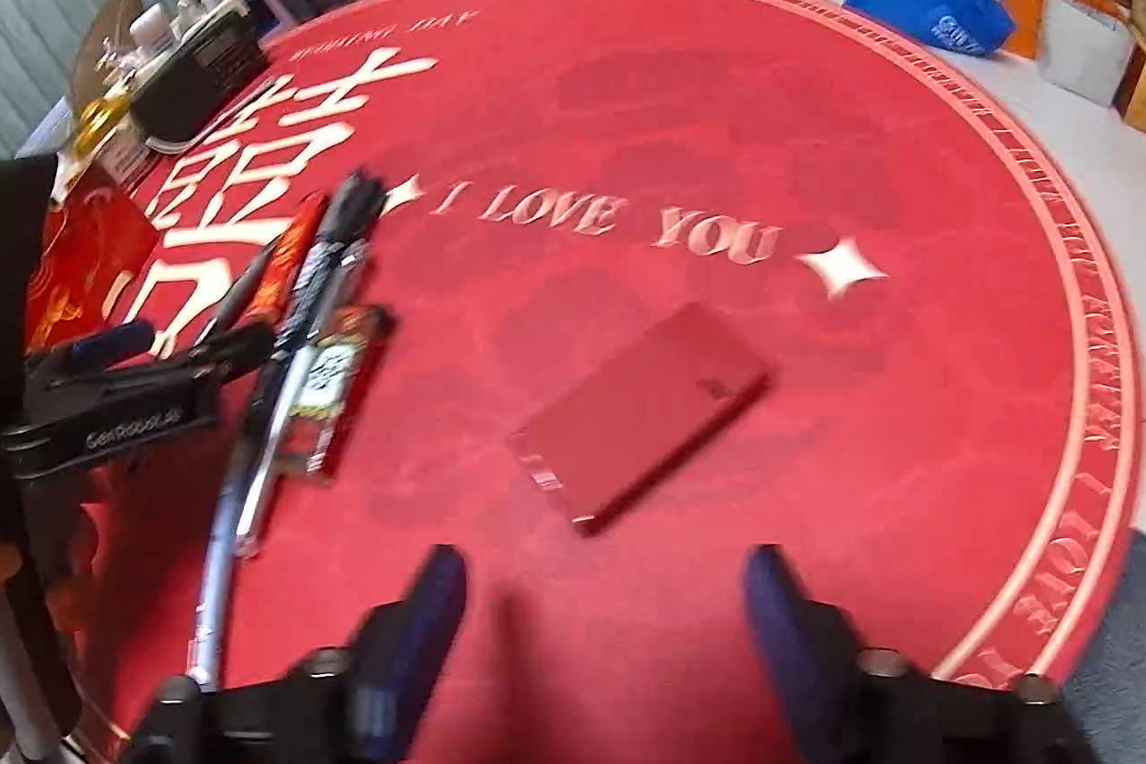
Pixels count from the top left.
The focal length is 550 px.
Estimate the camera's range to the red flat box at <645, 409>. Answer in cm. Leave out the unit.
15.7
